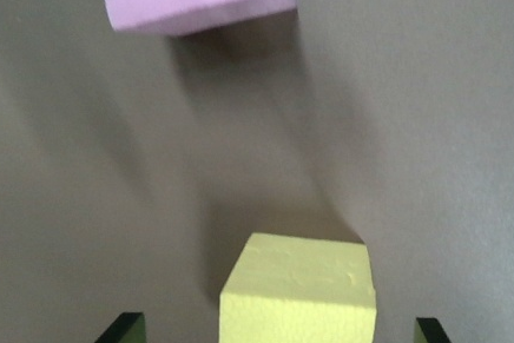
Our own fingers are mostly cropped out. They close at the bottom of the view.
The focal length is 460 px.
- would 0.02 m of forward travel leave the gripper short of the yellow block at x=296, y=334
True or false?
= false
